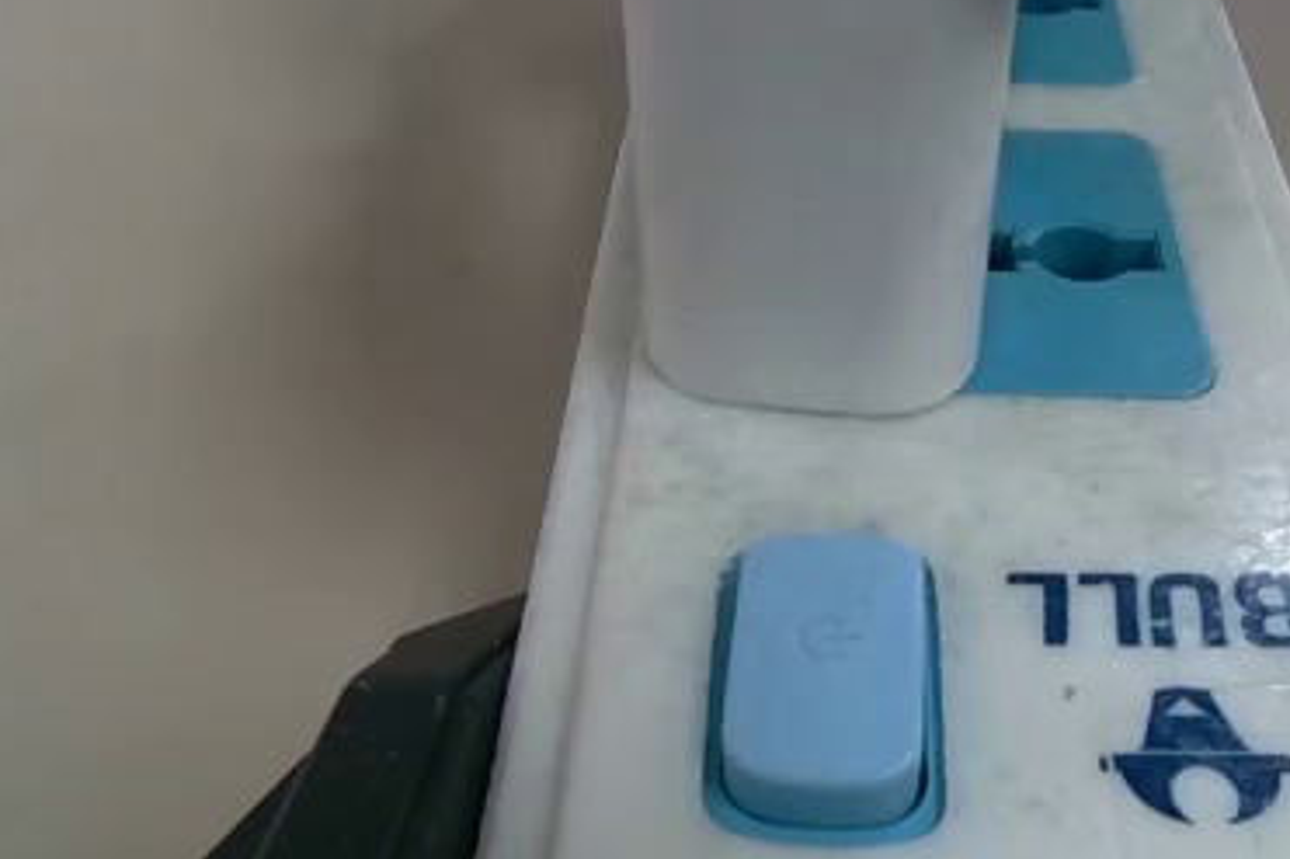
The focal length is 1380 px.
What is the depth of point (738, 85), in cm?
7.6
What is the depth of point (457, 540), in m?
0.122
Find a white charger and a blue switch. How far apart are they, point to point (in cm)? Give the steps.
White charger: at (815, 26), depth ≈ 7.3 cm
Blue switch: at (822, 686), depth ≈ 7.6 cm
Offset across the image ≈ 3.6 cm
Depth offset = 7.6 - 7.3 = 0.3 cm
Distance = √(offset across the image² + depth offset²) = √(3.6² + 0.3²) = 3.6 cm
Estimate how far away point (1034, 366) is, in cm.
10.0
